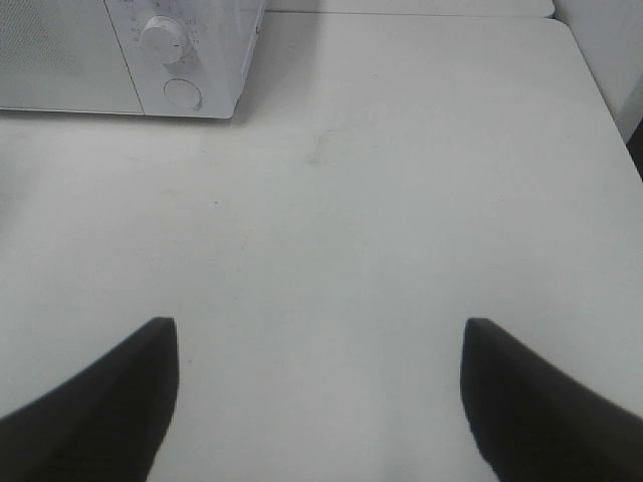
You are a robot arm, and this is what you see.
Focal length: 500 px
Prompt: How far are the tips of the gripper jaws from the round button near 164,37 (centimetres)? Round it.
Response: Looks like 39 centimetres.

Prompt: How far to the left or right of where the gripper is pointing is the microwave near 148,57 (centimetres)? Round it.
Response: 15 centimetres to the left, approximately.

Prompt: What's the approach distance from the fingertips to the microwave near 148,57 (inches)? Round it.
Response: Around 15 inches to go.

